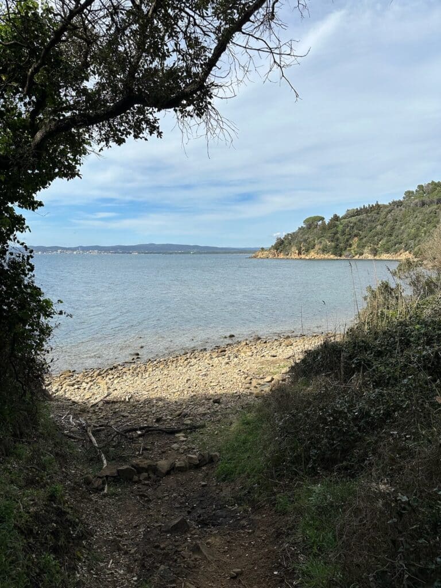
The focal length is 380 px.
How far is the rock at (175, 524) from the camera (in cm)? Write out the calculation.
Edge pixels: (163, 531), (187, 520)
True span: about 27.3 cm
Span in the image = sqrt((187 - 163)^2 + (531 - 520)^2) = 26 px
Distance from the camera = focal length * true span / span in the image = 380 * 27.3 / 26 = 399.0 cm
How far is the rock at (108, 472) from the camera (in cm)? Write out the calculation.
Edge pixels: (97, 474), (117, 474)
True span: about 26.2 cm
Span in the image = 117 - 97 = 20 px
Distance from the camera = focal length * true span / span in the image = 380 * 26.2 / 20 = 497.8 cm
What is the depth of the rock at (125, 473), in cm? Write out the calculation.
Edge pixels: (117, 473), (136, 473)
True span: about 26.3 cm
Span in the image = 136 - 117 = 19 px
Distance from the camera = focal length * true span / span in the image = 380 * 26.3 / 19 = 526.0 cm
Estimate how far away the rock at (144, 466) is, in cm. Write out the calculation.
Edge pixels: (130, 465), (155, 465)
True span: about 35.1 cm
Span in the image = 155 - 130 = 25 px
Distance from the camera = focal length * true span / span in the image = 380 * 35.1 / 25 = 533.5 cm
